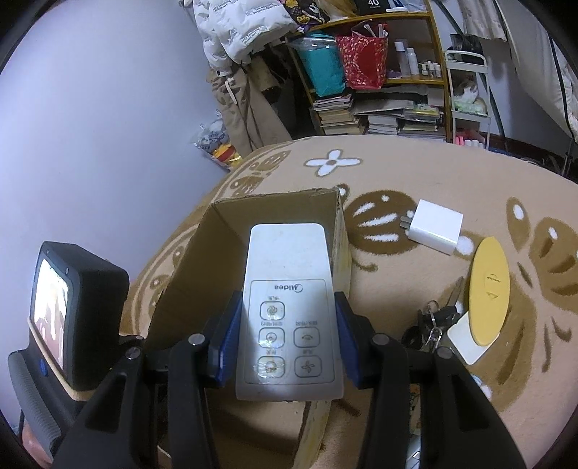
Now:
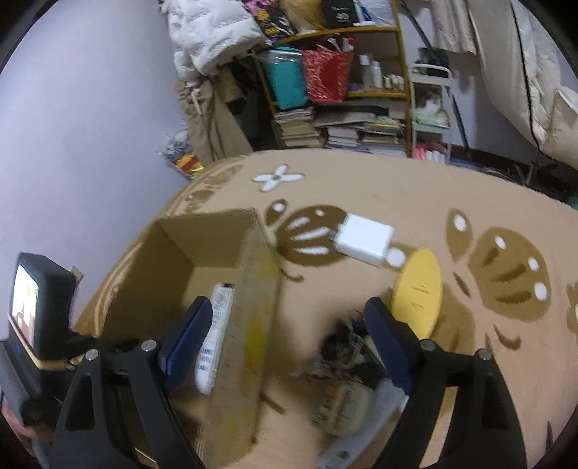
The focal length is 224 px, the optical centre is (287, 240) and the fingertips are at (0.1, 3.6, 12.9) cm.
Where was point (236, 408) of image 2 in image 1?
[318, 418]
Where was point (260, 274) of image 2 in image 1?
[343, 262]
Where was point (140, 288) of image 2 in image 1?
[193, 277]
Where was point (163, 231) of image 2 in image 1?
[219, 215]
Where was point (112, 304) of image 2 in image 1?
[161, 298]
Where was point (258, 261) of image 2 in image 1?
[342, 246]
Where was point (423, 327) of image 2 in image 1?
[497, 317]
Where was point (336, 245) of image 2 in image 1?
[407, 231]
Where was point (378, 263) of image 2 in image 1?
[451, 251]
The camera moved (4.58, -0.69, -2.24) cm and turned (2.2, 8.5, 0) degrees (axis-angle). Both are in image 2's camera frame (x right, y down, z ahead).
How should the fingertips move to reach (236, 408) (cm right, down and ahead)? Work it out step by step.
In image 1: (318, 418)
Lens distortion: too large to triangulate
Depth ~ 14.2 cm
Right of the camera ~ -4.2 cm
Down from the camera ~ 13.9 cm
From the fingertips = (right, down, depth) - fingertips = (-4.2, 13.9, 14.2) - (0.1, 3.6, 12.9) = (-4.3, 10.3, 1.3) cm
Is that point where the fingertips would close? no
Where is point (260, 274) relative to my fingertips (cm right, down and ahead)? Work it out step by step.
In image 1: (343, 262)
Lens distortion: small
With the camera's turn undone = (343, 262) rotated by (-2.2, -8.5, 0) degrees = (309, 270)
Disparity in x = 309 - 260 = 49 px
Pixels from centre = 309 - 287 = 22 px
Depth = (focal length * move right - pixels from centre * move ahead) / disparity = (224 * 4.58 - 22 * (-2.24)) / 49 = (1025.92 - (-49.28)) / 49 = 1075.2 / 49 = 21.9 cm
Right of the camera ~ -2.7 cm
Down from the camera ~ 3.5 cm
From the fingertips = (right, down, depth) - fingertips = (-2.7, 3.5, 21.9) - (0.1, 3.6, 12.9) = (-2.8, -0.1, 9.0) cm
Is that point where the fingertips would close? no
